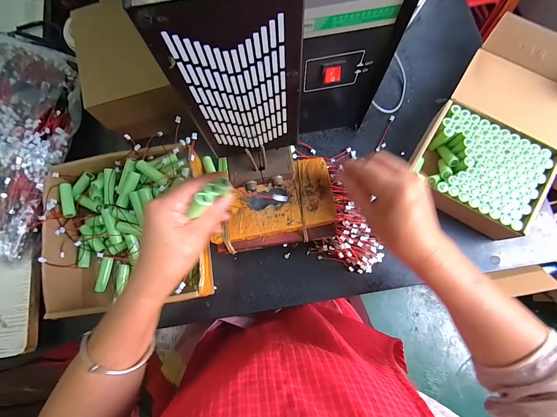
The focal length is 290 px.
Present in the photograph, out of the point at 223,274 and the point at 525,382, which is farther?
the point at 223,274

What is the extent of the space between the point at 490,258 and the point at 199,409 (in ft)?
1.365

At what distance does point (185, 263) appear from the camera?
264mm

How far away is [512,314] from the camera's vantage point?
272 millimetres

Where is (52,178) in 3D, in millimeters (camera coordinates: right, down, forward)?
(-310, -40, 394)

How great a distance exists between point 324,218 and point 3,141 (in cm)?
44.8

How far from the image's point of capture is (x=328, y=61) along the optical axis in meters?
0.312

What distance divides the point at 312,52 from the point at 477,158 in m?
0.273

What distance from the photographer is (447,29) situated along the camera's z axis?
1.714 feet

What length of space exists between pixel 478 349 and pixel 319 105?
0.379 metres

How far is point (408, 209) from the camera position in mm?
256

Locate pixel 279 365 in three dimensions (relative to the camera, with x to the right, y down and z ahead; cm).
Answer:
(0.1, 14.1, 25.6)

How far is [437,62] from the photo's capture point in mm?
505

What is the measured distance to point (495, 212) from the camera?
37.3 centimetres

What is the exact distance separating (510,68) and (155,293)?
58.7 centimetres

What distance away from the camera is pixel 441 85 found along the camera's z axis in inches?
19.30

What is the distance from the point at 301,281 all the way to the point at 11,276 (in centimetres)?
39.7

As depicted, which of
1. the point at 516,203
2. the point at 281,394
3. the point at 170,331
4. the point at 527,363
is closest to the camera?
the point at 281,394

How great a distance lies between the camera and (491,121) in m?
0.406

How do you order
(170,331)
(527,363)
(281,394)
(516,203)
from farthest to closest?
(170,331) > (516,203) > (527,363) > (281,394)

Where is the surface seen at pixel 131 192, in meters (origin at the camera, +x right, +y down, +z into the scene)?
(-0.189, -0.020, 0.369)

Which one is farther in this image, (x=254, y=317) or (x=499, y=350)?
(x=254, y=317)

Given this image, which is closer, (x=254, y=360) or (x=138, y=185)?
(x=254, y=360)
